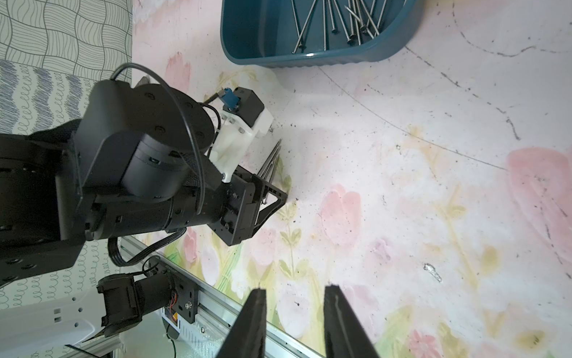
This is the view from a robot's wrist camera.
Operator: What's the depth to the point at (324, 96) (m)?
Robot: 0.297m
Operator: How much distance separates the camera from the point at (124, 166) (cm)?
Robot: 16.1cm
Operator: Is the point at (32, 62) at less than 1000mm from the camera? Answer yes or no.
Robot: yes
